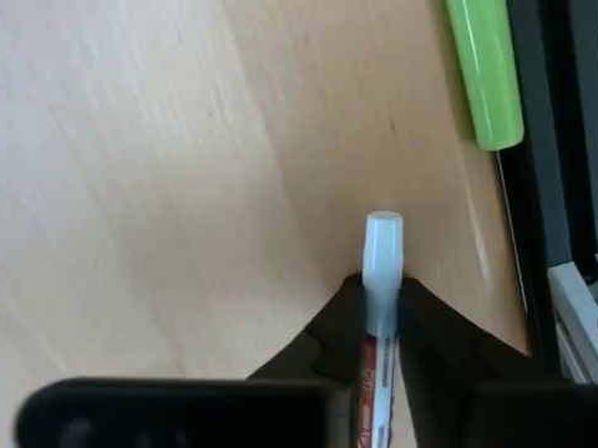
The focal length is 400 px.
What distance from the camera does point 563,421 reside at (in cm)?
3.3

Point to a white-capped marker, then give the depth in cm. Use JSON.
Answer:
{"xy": [381, 247], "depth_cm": 8.5}

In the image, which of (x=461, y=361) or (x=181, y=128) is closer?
(x=461, y=361)

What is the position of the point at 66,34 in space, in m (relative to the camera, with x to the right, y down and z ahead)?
(-0.043, -0.036, 0.079)

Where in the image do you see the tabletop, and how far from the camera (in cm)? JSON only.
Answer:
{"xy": [113, 187], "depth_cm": 8.9}

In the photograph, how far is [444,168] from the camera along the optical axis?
79mm

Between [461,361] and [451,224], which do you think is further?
[451,224]

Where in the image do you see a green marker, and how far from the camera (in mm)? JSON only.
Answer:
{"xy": [484, 69], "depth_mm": 69}

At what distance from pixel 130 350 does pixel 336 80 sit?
82 millimetres

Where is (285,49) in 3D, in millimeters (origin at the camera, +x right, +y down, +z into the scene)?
(-2, -32, 75)

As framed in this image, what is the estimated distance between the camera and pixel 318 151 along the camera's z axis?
8.1 cm

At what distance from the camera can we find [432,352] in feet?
0.215

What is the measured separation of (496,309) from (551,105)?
45 mm

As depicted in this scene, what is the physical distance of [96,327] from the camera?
0.338ft

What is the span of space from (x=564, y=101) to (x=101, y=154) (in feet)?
0.300

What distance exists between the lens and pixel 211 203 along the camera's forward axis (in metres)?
0.088

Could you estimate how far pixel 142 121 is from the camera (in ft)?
0.272

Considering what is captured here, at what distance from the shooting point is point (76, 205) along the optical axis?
91mm

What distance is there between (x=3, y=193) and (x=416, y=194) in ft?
0.293
